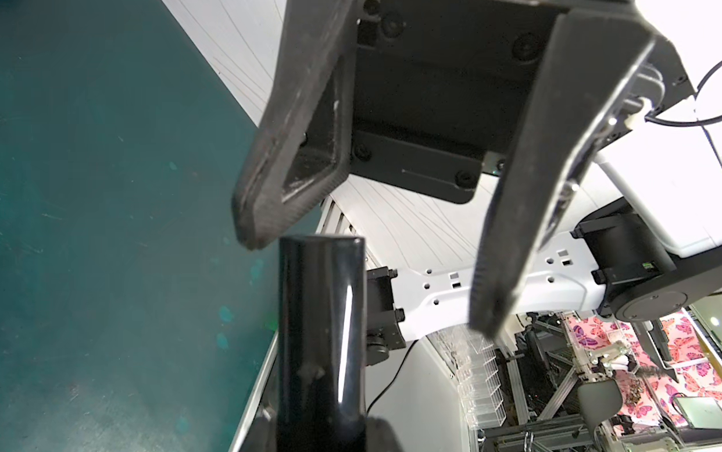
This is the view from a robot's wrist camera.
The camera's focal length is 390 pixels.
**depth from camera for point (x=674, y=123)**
27.1 centimeters.

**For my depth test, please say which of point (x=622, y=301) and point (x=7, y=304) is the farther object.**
Point (x=622, y=301).

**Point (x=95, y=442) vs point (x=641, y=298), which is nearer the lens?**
Point (x=95, y=442).

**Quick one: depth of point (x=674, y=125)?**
27.6 centimeters.

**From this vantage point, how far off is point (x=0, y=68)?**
30.1 centimeters.

